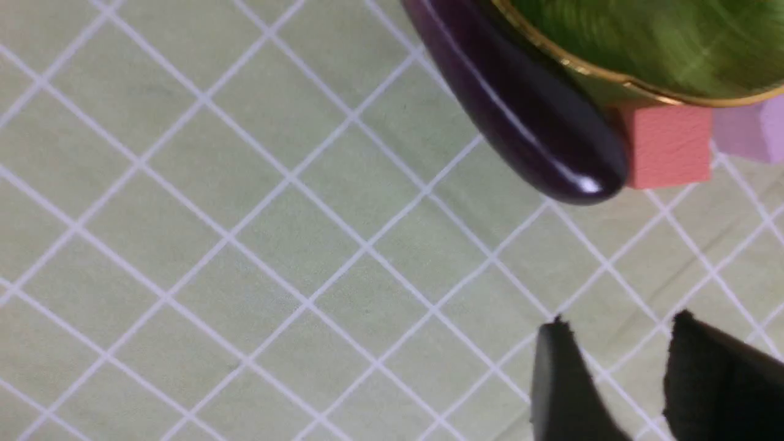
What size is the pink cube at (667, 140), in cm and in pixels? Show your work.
True size ≈ 3.5 cm
Edge pixels: (666, 105), (670, 186)
Apparent size = √((670 − 666)² + (186 − 105)²) = 81 px
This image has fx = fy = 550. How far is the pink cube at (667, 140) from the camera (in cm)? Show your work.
Depth = focal length × true size ÷ apparent size = 550 × 3.5 ÷ 81 = 23.8 cm
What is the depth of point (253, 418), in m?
0.275
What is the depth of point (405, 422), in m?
0.290
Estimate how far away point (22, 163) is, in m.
0.231
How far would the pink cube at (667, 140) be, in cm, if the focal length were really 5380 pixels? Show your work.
Depth = focal length × true size ÷ apparent size = 5380 × 3.5 ÷ 81 = 232.5 cm
